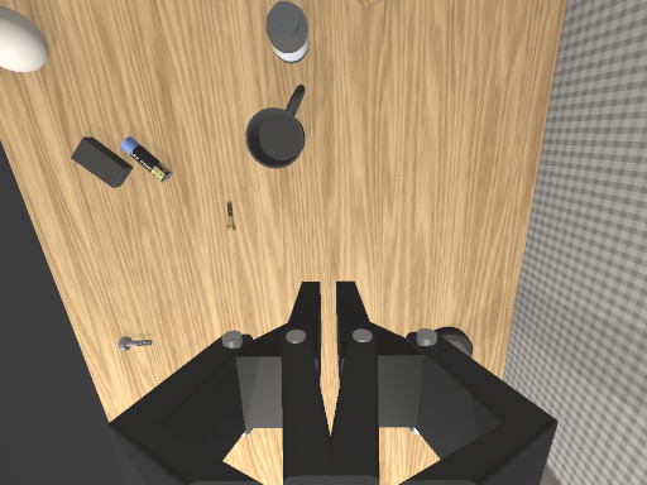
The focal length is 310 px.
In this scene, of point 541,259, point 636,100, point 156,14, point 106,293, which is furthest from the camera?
point 106,293

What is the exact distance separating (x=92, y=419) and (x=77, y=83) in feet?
6.907

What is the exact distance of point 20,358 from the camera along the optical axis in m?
1.642

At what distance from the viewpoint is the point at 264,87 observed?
1.410 ft

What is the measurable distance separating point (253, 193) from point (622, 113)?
1.520 ft

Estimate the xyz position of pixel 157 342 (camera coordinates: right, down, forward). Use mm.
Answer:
(-299, 181, 561)

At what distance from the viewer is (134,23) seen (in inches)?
15.74

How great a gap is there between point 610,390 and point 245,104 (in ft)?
1.956

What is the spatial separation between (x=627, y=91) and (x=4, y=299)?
2.280m

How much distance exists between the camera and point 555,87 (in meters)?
0.437

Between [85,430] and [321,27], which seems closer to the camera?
[321,27]

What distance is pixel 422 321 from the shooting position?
565mm

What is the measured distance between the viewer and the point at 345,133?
17.84 inches

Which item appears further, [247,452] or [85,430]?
[85,430]

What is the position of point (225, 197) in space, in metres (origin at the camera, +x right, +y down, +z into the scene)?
(-0.150, -0.069, 0.478)

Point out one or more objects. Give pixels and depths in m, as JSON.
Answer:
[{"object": "mug", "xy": [277, 134], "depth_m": 0.447}, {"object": "bolt", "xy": [230, 217], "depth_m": 0.479}, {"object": "block", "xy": [101, 162], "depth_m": 0.433}, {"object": "battery", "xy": [145, 159], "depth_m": 0.436}, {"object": "bottle", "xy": [288, 32], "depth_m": 0.325}, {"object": "ball", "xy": [20, 43], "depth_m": 0.358}]

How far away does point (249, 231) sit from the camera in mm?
498

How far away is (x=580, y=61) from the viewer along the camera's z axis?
0.394 metres
